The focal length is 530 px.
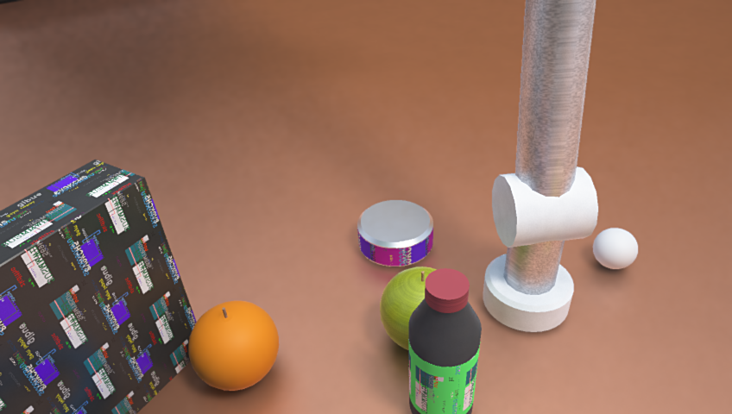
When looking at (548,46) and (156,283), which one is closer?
(548,46)

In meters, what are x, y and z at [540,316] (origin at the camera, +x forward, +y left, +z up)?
(0.481, -0.159, -0.100)

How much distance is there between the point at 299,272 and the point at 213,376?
0.173 metres

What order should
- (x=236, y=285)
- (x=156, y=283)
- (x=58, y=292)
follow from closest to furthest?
(x=58, y=292) < (x=156, y=283) < (x=236, y=285)

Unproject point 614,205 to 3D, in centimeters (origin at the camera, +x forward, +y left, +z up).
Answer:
(64.7, -30.3, 0.2)

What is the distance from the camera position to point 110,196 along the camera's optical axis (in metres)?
0.371

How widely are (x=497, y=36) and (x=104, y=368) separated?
1.014 m

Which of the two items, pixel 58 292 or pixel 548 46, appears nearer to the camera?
pixel 58 292

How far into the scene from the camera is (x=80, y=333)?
37.9 cm

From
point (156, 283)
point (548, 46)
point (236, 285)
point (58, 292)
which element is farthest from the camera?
point (236, 285)

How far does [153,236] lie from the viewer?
412mm

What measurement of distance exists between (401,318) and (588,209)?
177 mm

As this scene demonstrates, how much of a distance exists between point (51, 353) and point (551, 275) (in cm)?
40.1

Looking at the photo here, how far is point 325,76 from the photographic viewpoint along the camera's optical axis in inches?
40.17

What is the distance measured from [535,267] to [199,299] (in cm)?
33.8

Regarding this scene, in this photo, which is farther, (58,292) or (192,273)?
(192,273)

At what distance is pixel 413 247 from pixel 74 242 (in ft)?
1.057

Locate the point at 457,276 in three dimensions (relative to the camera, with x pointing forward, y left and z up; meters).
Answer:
(0.366, -0.063, -0.048)

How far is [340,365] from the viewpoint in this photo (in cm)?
47.9

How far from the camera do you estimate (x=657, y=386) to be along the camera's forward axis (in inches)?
17.53

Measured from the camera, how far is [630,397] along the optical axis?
439 millimetres

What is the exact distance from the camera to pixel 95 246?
37.0 centimetres

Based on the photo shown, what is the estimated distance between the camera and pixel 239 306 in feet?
1.480
